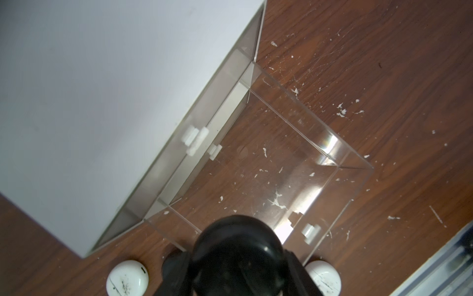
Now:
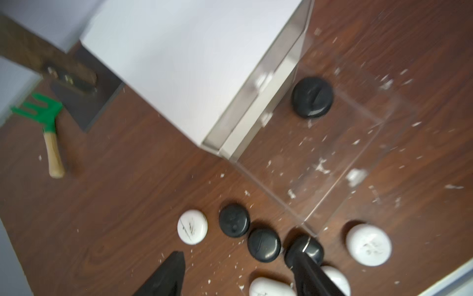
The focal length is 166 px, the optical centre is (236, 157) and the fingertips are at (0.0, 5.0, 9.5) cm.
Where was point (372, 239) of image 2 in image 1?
[325, 279]
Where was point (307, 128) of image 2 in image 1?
[263, 158]
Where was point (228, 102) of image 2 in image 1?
[137, 181]
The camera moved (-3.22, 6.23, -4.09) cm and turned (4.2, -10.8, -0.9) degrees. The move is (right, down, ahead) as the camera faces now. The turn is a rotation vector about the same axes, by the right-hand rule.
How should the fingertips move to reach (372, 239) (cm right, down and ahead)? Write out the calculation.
Match in image 1: (325, 279)
Lens distortion: small
Without the rotation = (325, 279) rotated by (-4.2, 10.8, 0.9) degrees = (376, 320)
Parallax in y = 320 - 239 = 81 px
Pixels from centre = 320 - 157 = 163 px
Depth = (focal length * move down - pixels from centre * move ahead) / parallax = (166 * 6.23 - 163 * (-4.09)) / 81 = (1034.18 - (-666.67)) / 81 = 1700.85 / 81 = 21.0 cm
Right of the camera: about 17.4 cm
Down from the camera: about 9.7 cm
From the fingertips = (right, down, depth) - fingertips = (17.4, 9.7, 21.0) - (0.0, 5.0, 9.5) = (17.4, 4.7, 11.5) cm
If I closed now, would that point be between the fingertips? no
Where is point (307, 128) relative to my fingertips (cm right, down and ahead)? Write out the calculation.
Match in image 1: (263, 158)
Lens distortion: small
Without the rotation = (263, 158) rotated by (-4.2, 10.8, 0.9) degrees = (297, 171)
Parallax in y = 171 - 128 = 43 px
Pixels from centre = 171 - 157 = 14 px
Depth = (focal length * move down - pixels from centre * move ahead) / parallax = (166 * 6.23 - 14 * (-4.09)) / 43 = (1034.18 - (-57.26)) / 43 = 1091.44 / 43 = 25.4 cm
Right of the camera: about 10.9 cm
Down from the camera: about -4.2 cm
From the fingertips = (right, down, depth) - fingertips = (10.9, -4.2, 25.4) - (0.0, 5.0, 9.5) = (10.9, -9.2, 15.9) cm
If I closed now, would that point be between the fingertips? no
